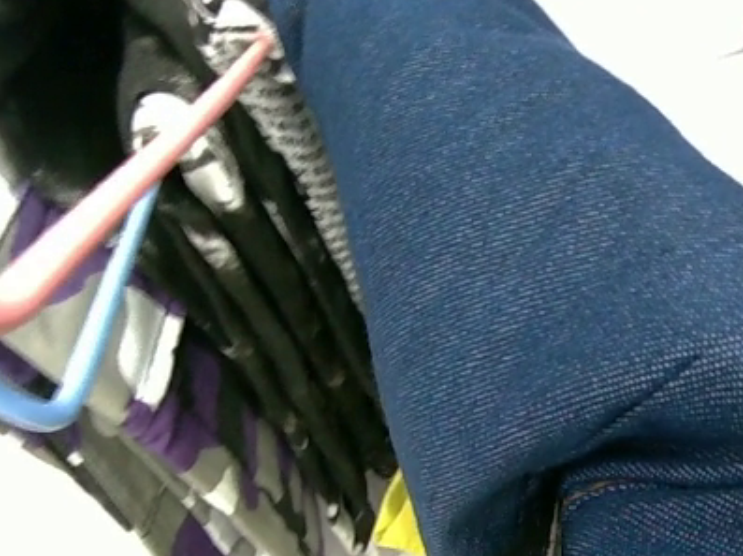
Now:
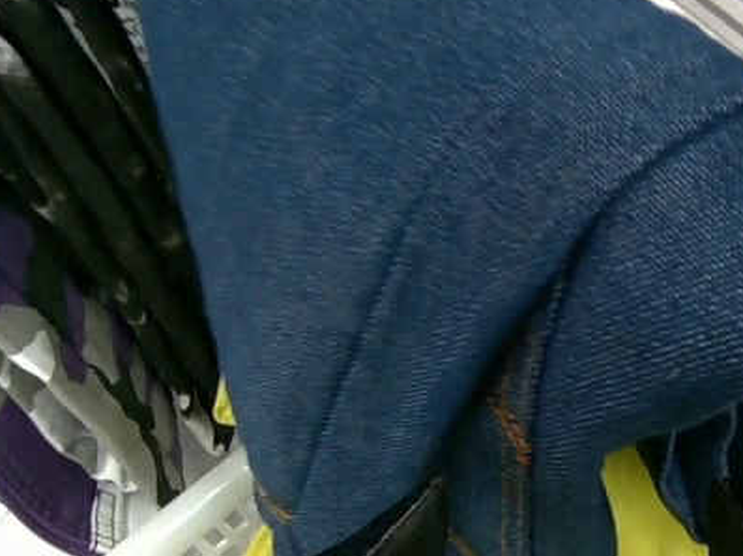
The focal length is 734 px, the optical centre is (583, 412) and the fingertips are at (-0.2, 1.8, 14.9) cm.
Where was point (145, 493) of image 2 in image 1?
out of view
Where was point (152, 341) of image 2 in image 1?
[309, 460]
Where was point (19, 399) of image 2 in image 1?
[199, 515]
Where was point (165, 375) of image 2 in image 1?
[316, 486]
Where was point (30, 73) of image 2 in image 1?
[241, 264]
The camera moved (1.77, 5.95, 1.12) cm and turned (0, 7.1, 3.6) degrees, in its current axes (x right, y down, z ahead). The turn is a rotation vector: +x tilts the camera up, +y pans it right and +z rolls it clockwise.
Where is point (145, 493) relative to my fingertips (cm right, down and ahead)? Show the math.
Same point in image 1: out of view, so can't triangulate
Estimated depth ≈ 30.3 cm
Right of the camera ≈ -18.3 cm
Down from the camera ≈ 3.4 cm
From the fingertips = (right, down, depth) - fingertips = (-18.3, 3.4, 30.3) - (-0.2, 1.8, 14.9) = (-18.1, 1.6, 15.4) cm
Between the fingers? no
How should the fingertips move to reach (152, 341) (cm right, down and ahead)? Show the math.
Same point in image 1: (309, 460)
Lens distortion: small
Corrected for the turn = (309, 460) rotated by (0, -7.1, -3.6) degrees = (204, 484)
Disparity in y = 484 - 341 = 143 px
Pixels from centre = 484 - 412 = 72 px
Depth = (focal length * move down - pixels from centre * move ahead) / disparity = (734 * 5.95 - 72 * 1.12) / 143 = (4367.3 - 80.64) / 143 = 4286.66 / 143 = 30.0 cm
Right of the camera ≈ -17.8 cm
Down from the camera ≈ -2.9 cm
From the fingertips = (right, down, depth) - fingertips = (-17.8, -2.9, 30.0) - (-0.2, 1.8, 14.9) = (-17.6, -4.7, 15.1) cm
Between the fingers? no
